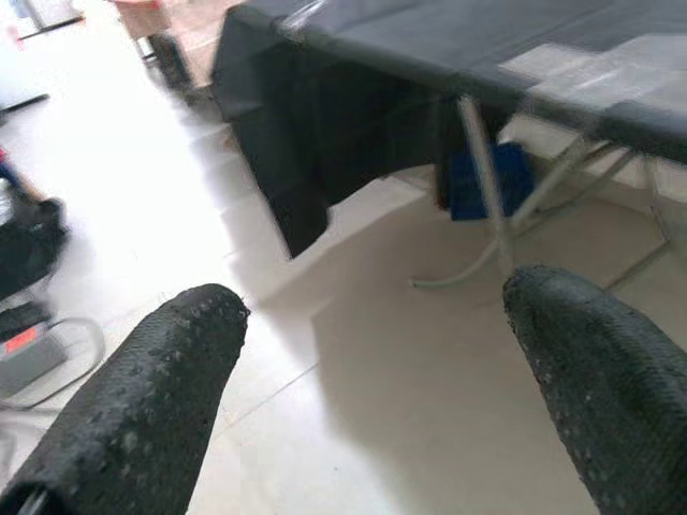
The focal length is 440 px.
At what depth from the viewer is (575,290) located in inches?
3.19

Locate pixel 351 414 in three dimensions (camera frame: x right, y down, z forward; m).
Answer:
(0.015, 0.335, 0.910)

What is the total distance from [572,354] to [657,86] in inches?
12.58

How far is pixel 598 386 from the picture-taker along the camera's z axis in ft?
0.231

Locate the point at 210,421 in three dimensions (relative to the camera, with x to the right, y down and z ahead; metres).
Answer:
(-0.026, 0.032, 0.084)

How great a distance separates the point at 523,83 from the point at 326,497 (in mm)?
766

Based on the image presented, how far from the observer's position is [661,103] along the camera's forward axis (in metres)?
0.286

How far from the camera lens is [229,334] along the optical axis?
9.3 cm

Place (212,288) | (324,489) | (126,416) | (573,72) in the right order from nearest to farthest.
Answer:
(126,416)
(212,288)
(573,72)
(324,489)

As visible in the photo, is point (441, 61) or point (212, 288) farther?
point (441, 61)

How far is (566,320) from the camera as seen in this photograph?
0.261ft

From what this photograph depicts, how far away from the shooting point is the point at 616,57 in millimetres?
353

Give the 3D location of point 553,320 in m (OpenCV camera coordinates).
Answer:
(0.040, 0.013, 0.083)

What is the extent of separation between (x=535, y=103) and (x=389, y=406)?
2.373 feet

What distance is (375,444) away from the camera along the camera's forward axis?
85.6 centimetres

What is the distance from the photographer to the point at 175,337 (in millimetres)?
73

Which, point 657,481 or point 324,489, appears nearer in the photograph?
point 657,481

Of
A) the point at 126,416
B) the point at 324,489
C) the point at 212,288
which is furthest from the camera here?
the point at 324,489

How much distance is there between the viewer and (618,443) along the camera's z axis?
0.066 m

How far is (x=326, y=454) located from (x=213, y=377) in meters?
0.861

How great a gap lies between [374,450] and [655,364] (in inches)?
34.25

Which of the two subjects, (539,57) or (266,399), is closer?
(539,57)

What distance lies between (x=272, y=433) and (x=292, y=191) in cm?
52.5
